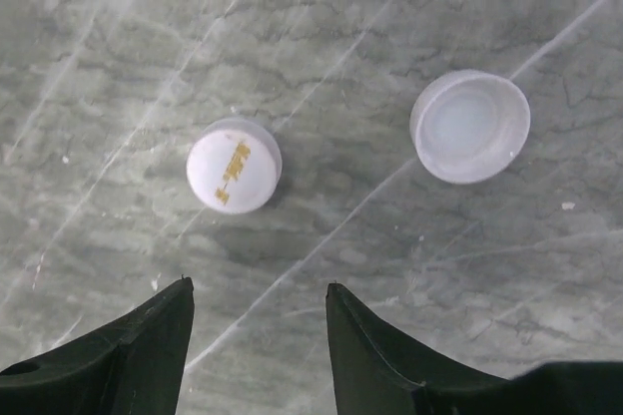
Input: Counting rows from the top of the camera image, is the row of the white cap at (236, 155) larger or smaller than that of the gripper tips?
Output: smaller
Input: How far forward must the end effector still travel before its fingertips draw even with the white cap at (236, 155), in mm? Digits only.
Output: 24
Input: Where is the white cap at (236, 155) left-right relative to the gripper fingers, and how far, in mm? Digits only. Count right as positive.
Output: -6
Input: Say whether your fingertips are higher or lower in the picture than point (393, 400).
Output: higher
